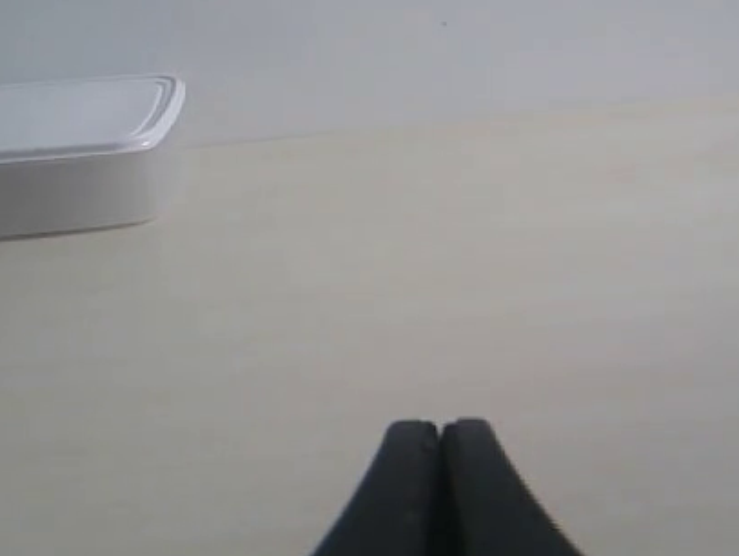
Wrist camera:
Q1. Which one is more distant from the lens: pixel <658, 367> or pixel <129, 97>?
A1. It's pixel <129, 97>.

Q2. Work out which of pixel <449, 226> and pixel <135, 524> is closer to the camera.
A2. Pixel <135, 524>, it seems.

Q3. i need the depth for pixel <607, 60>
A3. Maybe 66.7 cm.

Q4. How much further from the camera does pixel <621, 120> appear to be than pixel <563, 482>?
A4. Looks like 30.3 cm.

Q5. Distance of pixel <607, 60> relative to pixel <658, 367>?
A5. roughly 32.1 cm

